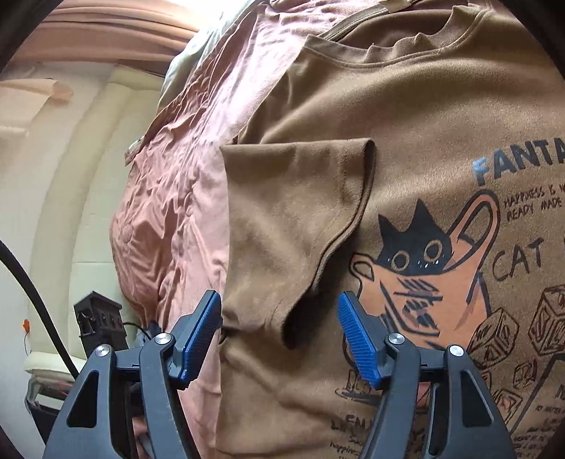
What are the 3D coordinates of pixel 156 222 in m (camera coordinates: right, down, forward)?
(-0.302, -0.019, 0.484)

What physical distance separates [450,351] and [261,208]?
0.529 ft

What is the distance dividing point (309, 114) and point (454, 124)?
0.349 feet

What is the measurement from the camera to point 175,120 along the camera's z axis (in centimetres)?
58.8

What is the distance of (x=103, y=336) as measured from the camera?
0.579ft

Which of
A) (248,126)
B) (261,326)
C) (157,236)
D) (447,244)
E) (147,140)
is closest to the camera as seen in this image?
(447,244)

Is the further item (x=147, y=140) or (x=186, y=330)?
(x=147, y=140)

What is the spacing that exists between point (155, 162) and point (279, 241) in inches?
23.61

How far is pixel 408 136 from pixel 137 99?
5.001 ft

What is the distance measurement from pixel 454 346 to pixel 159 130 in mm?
834

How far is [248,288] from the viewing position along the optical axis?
172mm

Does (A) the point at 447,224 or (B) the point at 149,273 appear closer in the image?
(A) the point at 447,224

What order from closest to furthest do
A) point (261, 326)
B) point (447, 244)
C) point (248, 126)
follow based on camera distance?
point (447, 244)
point (261, 326)
point (248, 126)

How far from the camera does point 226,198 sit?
0.26 meters

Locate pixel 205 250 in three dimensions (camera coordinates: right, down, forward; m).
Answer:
(-0.101, 0.028, 0.284)

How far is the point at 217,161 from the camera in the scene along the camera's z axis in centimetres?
28.4

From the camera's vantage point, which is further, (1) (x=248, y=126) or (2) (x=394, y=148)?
(1) (x=248, y=126)

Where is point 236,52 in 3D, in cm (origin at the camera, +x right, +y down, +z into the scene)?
(-10.1, -39.6, 38.1)

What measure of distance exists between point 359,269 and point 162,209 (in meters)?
0.49

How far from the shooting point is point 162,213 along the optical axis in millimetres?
476

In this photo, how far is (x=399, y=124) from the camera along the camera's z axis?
10.4cm

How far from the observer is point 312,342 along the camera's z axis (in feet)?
0.42

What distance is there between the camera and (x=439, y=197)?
83mm
